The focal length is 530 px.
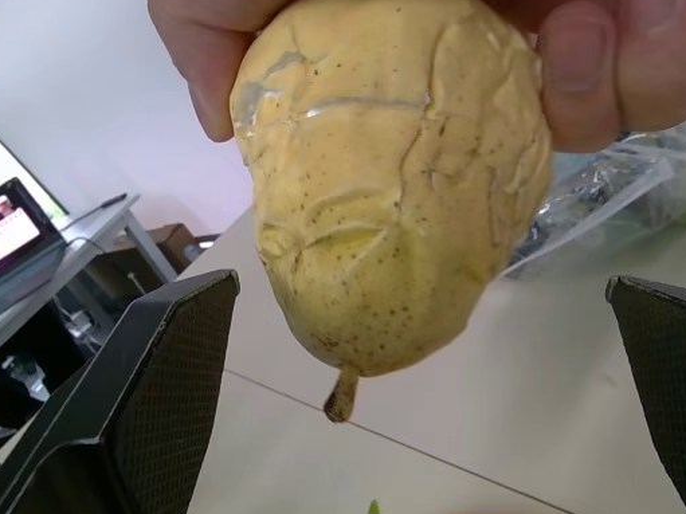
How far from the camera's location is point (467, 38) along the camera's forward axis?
8.5 centimetres

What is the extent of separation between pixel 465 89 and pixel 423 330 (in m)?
0.038

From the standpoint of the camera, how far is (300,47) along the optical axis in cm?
9.2

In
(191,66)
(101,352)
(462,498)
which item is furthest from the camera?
(462,498)

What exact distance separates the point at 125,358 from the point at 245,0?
70 mm

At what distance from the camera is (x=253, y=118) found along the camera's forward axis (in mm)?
99

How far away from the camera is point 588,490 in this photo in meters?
0.286

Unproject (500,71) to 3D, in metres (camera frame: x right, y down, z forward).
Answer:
(0.026, -0.031, 0.088)

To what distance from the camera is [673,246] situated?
0.394 meters

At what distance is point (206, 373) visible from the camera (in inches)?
3.20

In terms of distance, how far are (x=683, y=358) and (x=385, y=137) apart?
0.185ft

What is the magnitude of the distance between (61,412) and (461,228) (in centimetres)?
5.9

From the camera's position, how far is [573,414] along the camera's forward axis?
32.6 cm

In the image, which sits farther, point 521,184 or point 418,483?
point 418,483

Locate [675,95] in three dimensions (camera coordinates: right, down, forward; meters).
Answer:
(0.062, -0.030, 0.099)

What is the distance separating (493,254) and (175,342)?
0.170ft

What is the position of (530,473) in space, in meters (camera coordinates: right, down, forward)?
(0.111, 0.128, 0.311)

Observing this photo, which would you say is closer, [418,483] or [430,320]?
[430,320]

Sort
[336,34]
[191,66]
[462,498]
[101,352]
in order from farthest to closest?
[462,498] → [191,66] → [336,34] → [101,352]

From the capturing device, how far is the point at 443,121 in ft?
0.264

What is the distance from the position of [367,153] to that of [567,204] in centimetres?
33.9

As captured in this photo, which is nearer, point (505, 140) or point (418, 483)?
point (505, 140)

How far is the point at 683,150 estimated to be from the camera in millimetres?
373
